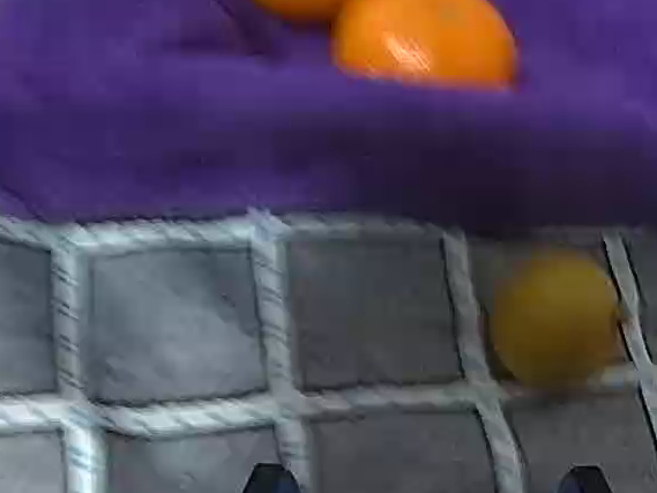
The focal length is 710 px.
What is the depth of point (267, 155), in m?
0.13
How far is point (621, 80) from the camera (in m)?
0.20
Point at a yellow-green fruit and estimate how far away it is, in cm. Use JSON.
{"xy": [555, 318], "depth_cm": 13.8}
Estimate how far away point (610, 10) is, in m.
0.21
